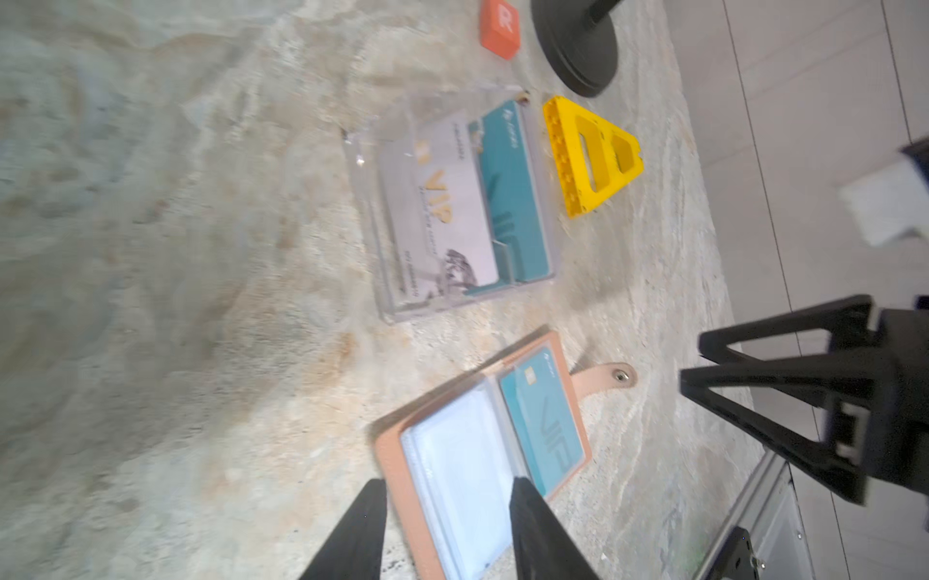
Q: To put the orange block at (508,27) at the teal credit card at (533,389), which way in the frame must it move? Answer with up or down.
A: down
Q: Down or up in the picture: which way must the teal credit card go to end up at the round-based stand at (576,33)?
A: up
